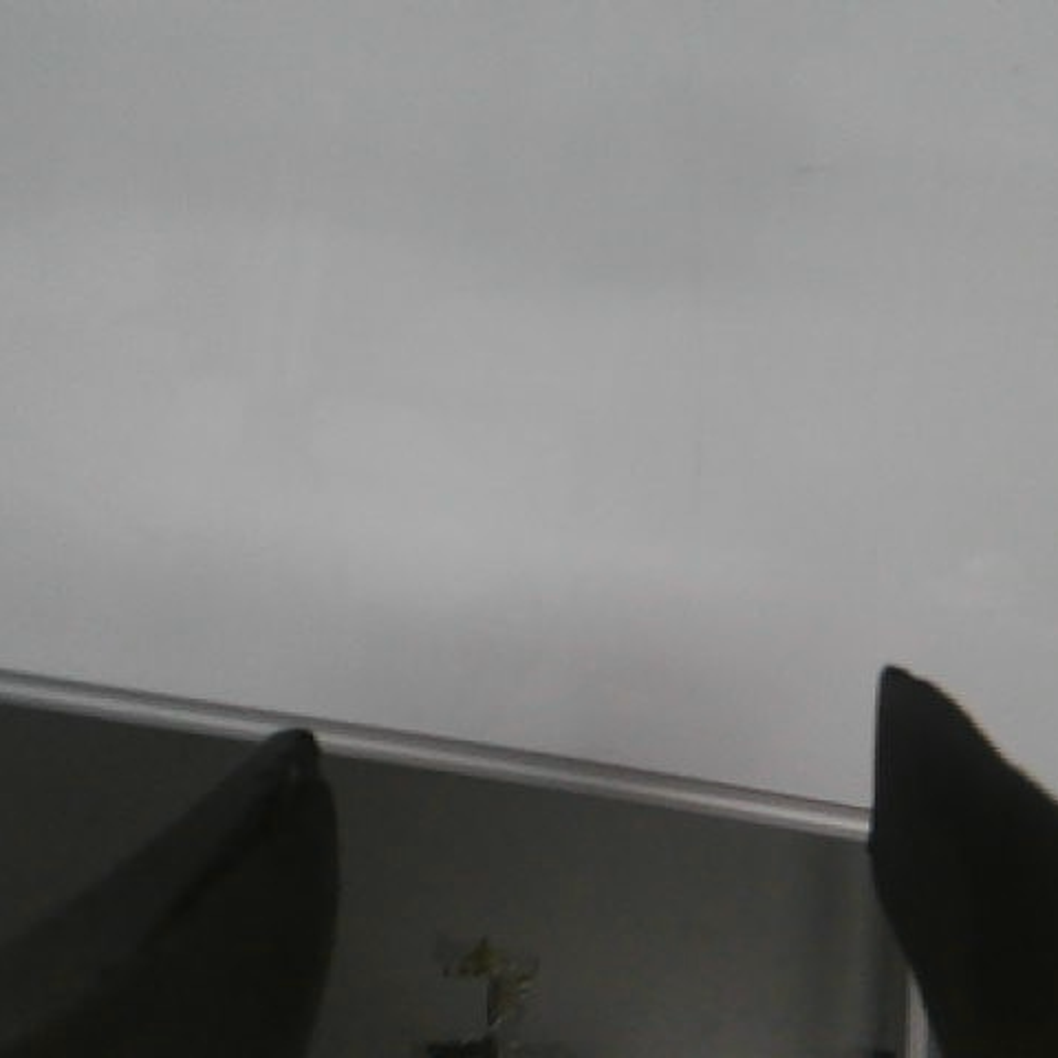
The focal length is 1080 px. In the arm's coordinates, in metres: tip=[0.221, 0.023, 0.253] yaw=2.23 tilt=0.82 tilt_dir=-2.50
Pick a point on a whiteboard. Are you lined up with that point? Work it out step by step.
Whiteboard: at (567, 380)
Where the gripper would land, going straight down: (601, 1021)
Error right in the image ≈ -0.009 m
Error up in the image ≈ 0.159 m
Image right, in the arm's axes = (cos(yaw), sin(yaw)) = (cos(2.23), sin(2.23)) = (-0.612, 0.790)
Image up, in the arm's axes = (-sin(yaw), cos(yaw)) = (-0.790, -0.612)
Move = error right · image right + error up · image up = -0.009 · (-0.612, 0.790) + 0.159 · (-0.790, -0.612) = (-0.120, -0.104) m
New position = tip + move = (0.221, 0.023) + (-0.120, -0.104) = (0.101, -0.081) m
Length of the move = √((-0.120)² + (-0.104)²) = 0.159 m
Lined up (within 0.02 m)? 0.159 ≥ 0.02, so no
